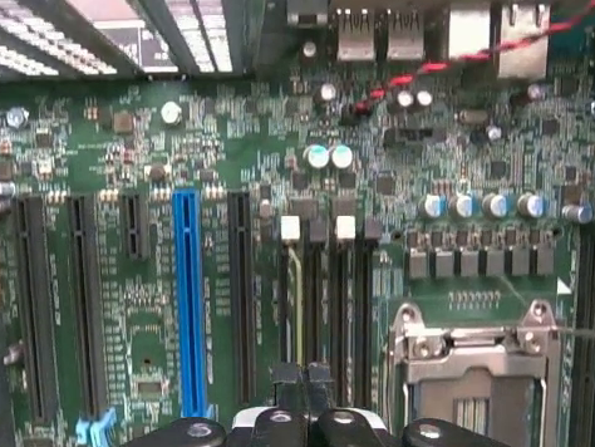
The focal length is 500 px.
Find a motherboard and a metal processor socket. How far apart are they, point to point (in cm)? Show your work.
Motherboard: pixel (167, 237), depth ≈ 19.6 cm
Metal processor socket: pixel (488, 379), depth ≈ 20.5 cm
Gap in the image plane ≈ 14.5 cm
Depth gap = 20.5 - 19.6 = 0.9 cm
Distance = √(gap in the image plane² + depth gap²) = √(14.5² + 0.9²) = 14.5 cm
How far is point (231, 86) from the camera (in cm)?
19.0
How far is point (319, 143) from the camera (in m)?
0.19
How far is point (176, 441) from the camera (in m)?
0.09
